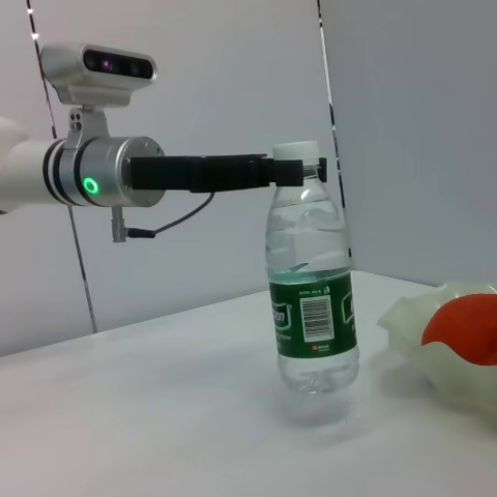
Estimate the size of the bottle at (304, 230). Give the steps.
True size: about 17.8 cm
Edges: (296, 143), (321, 391)
Size in the image = sqrt((321 - 296)^2 + (391 - 143)^2) = 249 px
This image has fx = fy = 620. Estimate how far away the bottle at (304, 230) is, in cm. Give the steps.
Depth = focal length * true size / size in the image = 620 * 17.8 / 249 = 44.3 cm
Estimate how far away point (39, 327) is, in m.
0.849
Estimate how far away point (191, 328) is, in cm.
81.1
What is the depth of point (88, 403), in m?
0.599
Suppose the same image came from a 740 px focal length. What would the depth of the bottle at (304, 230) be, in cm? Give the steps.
Depth = focal length * true size / size in the image = 740 * 17.8 / 249 = 52.9 cm
